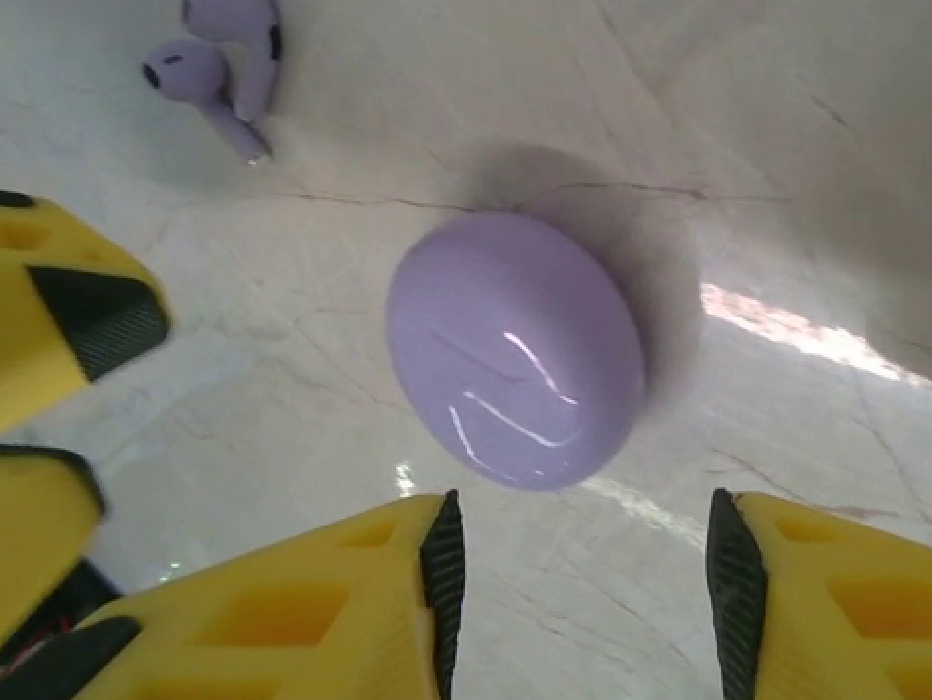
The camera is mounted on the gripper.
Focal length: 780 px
Question: How much higher or lower than the tool line is the small round lavender plastic case at [513, 336], as seen by the wrist camera, in millimeters? Number only. Count down as positive.
Answer: -7

Question: The gripper needs to line up with the small round lavender plastic case at [513, 336]; what side-to-side move does that take, in millimeters? Number only. Positive means left.
Answer: 11

Question: How far must the end effector move forward until its tips are level with the small round lavender plastic case at [513, 336], in millimeters? Number only.
Answer: 33

